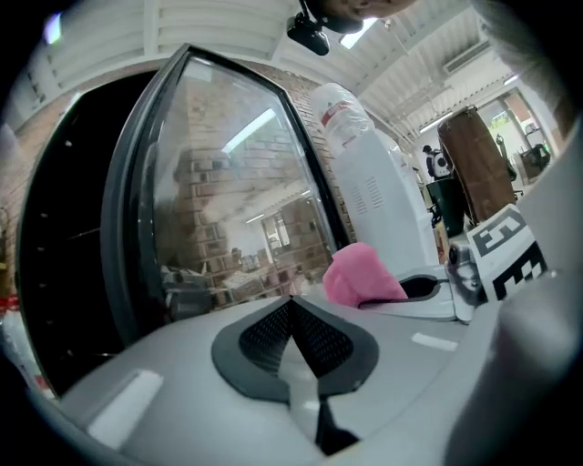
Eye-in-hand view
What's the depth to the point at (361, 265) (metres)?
The camera is 0.139 m from the point at (361, 265).
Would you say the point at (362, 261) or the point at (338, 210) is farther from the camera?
It would be the point at (338, 210).
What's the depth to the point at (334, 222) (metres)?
It's about 0.306 m away.
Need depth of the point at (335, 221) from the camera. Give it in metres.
The camera is 0.306 m from the point at (335, 221).
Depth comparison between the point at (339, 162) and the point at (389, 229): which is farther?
The point at (339, 162) is further.
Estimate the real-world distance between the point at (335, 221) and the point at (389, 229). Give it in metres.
Estimated: 0.327 m.
